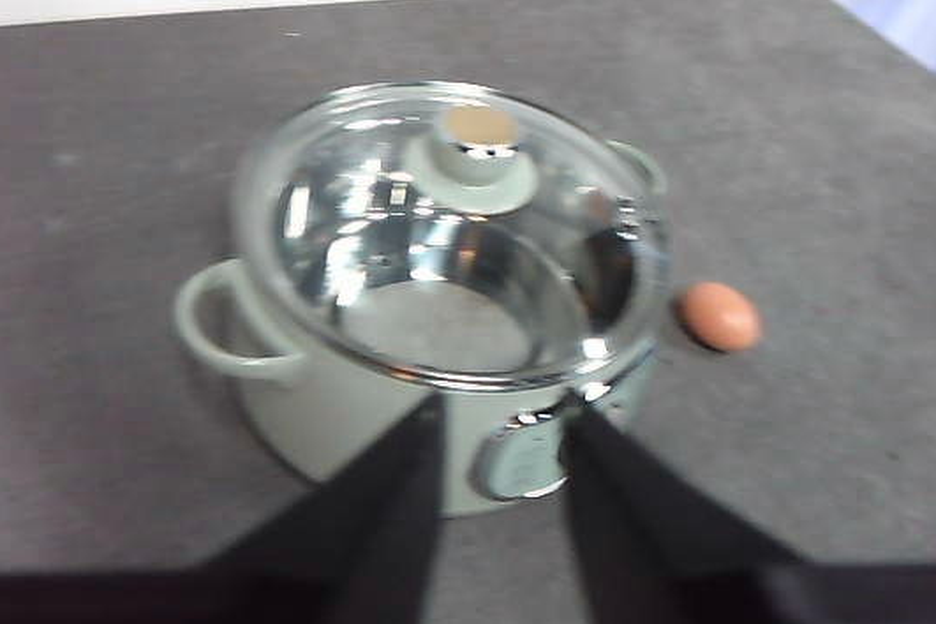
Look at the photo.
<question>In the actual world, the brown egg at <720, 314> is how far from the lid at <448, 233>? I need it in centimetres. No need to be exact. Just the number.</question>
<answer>20</answer>
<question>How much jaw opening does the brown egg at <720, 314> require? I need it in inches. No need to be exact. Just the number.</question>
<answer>2</answer>
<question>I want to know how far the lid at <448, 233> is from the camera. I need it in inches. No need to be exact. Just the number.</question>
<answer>21</answer>
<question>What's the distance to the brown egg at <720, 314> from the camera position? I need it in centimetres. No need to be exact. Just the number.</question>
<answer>57</answer>
